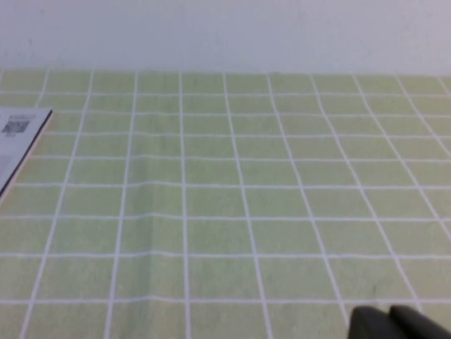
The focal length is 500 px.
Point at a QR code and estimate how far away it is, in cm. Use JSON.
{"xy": [15, 127], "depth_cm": 46.6}
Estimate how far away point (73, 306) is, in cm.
31.1
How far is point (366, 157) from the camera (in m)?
0.46
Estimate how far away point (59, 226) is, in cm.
36.7
